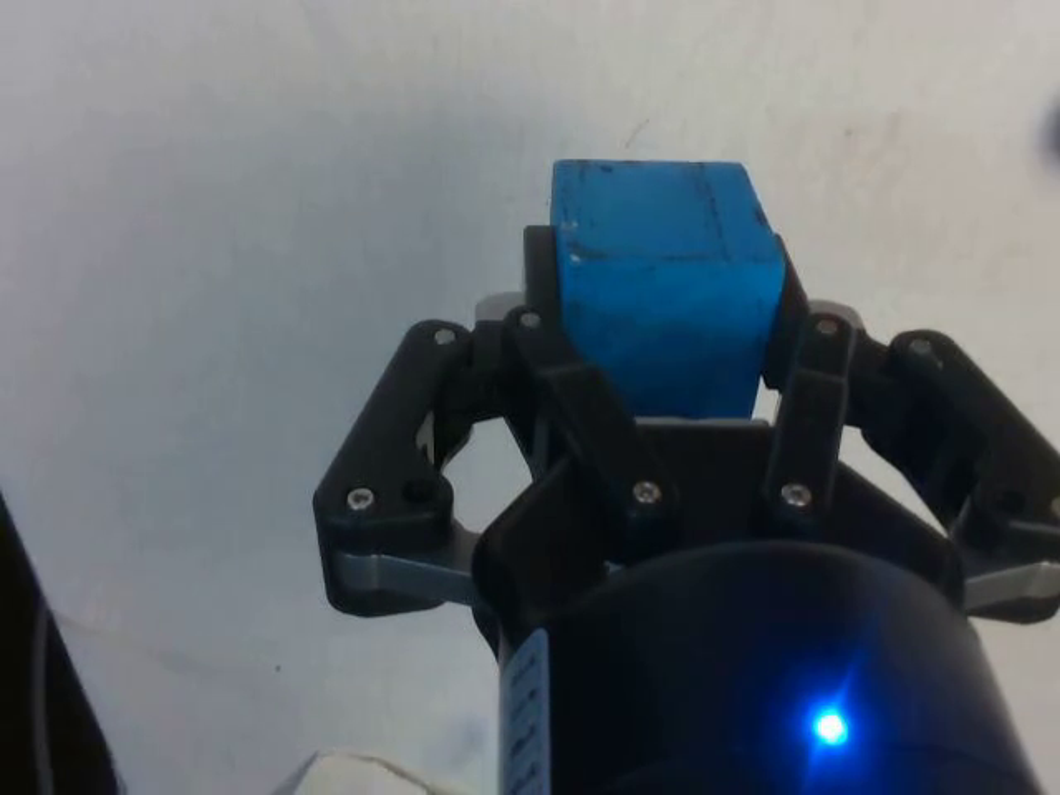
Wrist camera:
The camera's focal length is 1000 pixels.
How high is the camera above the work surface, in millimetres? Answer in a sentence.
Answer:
The camera is at 373 mm.
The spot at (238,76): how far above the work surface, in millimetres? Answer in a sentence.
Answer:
Its height is 0 mm.
